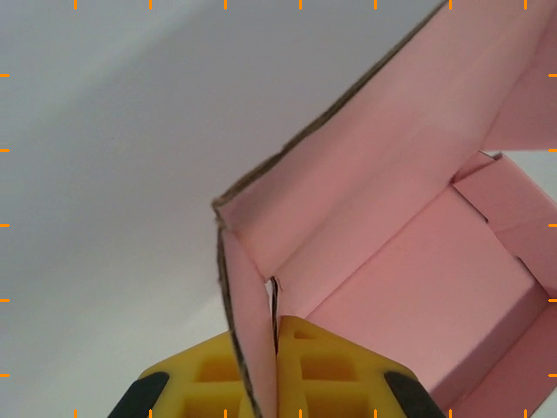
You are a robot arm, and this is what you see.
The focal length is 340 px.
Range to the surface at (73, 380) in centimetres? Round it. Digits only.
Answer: 21
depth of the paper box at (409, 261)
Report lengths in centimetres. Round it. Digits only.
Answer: 22
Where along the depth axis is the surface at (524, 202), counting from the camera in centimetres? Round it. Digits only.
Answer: 20
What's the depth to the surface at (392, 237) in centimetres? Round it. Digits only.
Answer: 22
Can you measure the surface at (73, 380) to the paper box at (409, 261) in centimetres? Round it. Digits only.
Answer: 23
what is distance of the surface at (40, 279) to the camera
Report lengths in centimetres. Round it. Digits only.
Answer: 22
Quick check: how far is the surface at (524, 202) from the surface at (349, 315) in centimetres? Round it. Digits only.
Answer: 12
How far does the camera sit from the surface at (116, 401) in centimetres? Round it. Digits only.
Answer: 21
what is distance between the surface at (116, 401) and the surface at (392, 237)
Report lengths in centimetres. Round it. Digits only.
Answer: 20
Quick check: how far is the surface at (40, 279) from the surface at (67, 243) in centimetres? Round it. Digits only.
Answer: 3
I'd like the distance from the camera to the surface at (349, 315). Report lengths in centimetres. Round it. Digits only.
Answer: 22
